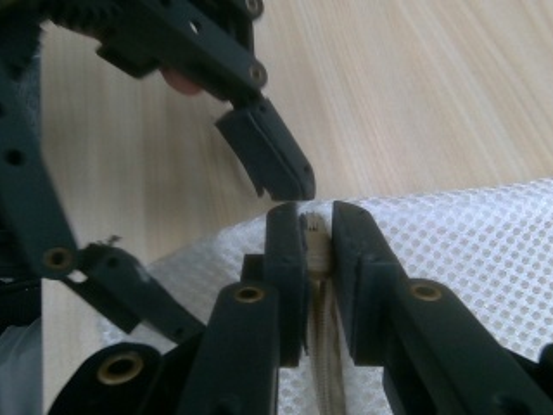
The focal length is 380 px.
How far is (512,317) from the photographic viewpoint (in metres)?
0.133

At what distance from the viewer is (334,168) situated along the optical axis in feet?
0.534

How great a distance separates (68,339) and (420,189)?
0.154 m

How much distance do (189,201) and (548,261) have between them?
0.144 metres

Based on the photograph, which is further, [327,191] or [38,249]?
[327,191]

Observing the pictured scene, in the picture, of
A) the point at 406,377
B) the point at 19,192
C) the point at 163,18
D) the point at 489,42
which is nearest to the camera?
the point at 406,377

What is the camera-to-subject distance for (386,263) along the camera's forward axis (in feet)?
0.225

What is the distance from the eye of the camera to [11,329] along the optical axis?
0.246 meters

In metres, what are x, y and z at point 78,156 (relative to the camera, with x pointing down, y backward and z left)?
(-0.024, -0.175, 0.092)

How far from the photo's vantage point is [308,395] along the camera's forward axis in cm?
12.7

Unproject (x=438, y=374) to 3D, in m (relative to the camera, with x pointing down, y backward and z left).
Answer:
(0.022, -0.049, -0.021)

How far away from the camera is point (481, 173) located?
15.6 centimetres

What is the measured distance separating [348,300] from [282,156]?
0.074m

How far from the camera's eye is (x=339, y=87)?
6.95 inches

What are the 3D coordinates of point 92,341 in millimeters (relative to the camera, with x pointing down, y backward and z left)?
(52, -146, 72)

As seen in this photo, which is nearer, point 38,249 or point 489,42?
point 38,249

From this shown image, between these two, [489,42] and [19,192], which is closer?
[19,192]

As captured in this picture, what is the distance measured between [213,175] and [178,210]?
0.070 ft

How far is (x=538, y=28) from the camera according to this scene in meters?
0.177

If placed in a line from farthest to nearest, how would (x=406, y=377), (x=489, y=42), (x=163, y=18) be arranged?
(x=489, y=42)
(x=163, y=18)
(x=406, y=377)

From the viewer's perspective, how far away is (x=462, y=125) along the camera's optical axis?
0.164 meters

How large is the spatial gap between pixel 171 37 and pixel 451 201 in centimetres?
12.1

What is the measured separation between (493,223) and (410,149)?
0.147 feet
